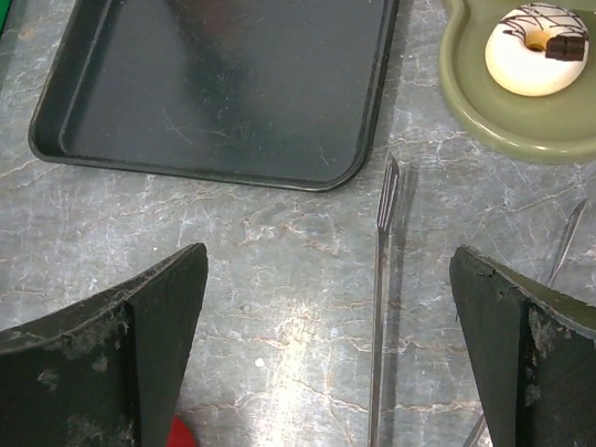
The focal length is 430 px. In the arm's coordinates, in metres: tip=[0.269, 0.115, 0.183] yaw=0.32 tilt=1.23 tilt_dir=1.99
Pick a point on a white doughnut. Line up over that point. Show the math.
White doughnut: at (536, 34)
Where the gripper would land: (394, 304)
Error right in the image: about 0.116 m
Error up in the image: about 0.180 m
Image right, in the arm's axes = (cos(yaw), sin(yaw)) = (cos(0.32), sin(0.32)) = (0.949, 0.315)
Image up, in the arm's axes = (-sin(yaw), cos(yaw)) = (-0.315, 0.949)
Move = error right * image right + error up * image up = 0.116 * (0.949, 0.315) + 0.180 * (-0.315, 0.949) = (0.053, 0.207) m
New position = tip + move = (0.269, 0.115) + (0.053, 0.207) = (0.322, 0.322) m
Length of the move = sqrt(0.053^2 + 0.207^2) = 0.214 m
Lined up already (within 0.02 m)? 0.214 >= 0.02, so no
